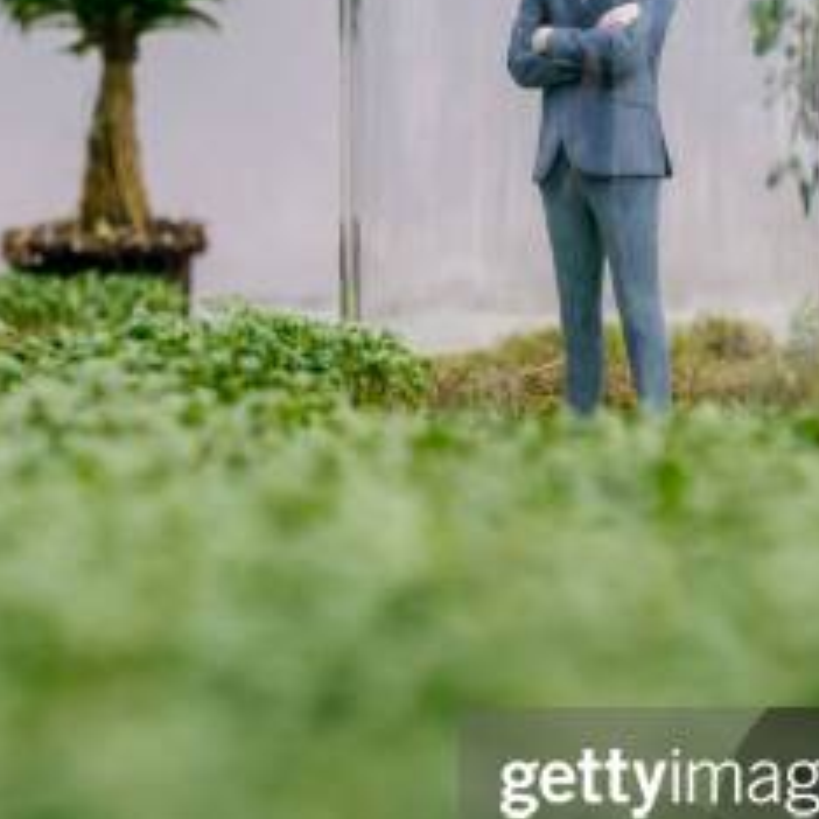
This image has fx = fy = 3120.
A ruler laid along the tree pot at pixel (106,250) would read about 3.5in.
